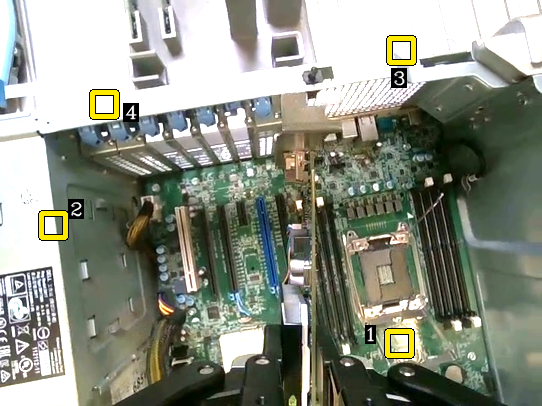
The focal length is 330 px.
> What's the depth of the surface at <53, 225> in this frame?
roughly 20 centimetres
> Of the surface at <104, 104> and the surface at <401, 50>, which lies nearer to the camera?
the surface at <104, 104>
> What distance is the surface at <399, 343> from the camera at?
roughly 34 centimetres
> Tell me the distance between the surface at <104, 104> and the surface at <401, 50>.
roughly 34 centimetres
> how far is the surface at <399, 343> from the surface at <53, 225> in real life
roughly 32 centimetres
